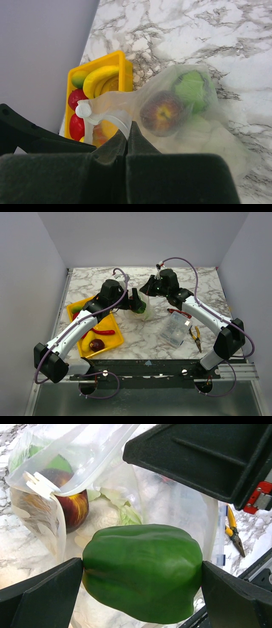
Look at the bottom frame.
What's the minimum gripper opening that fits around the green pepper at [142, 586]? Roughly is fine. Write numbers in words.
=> eight centimetres
